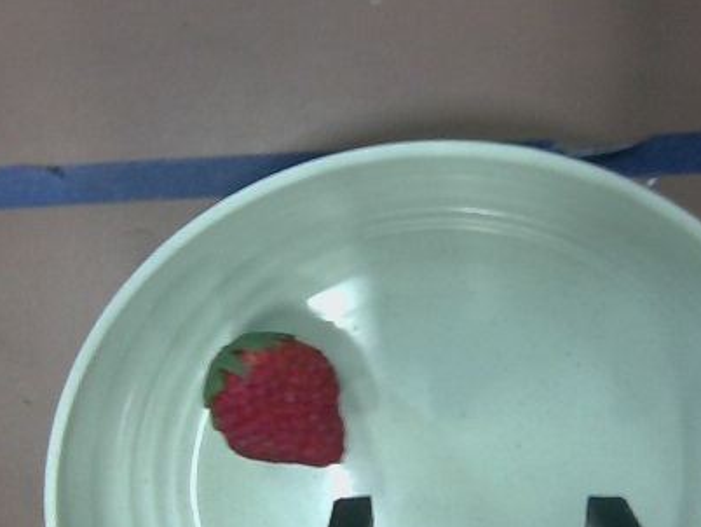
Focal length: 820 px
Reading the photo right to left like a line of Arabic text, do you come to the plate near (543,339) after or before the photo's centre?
before
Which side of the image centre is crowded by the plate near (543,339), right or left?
right
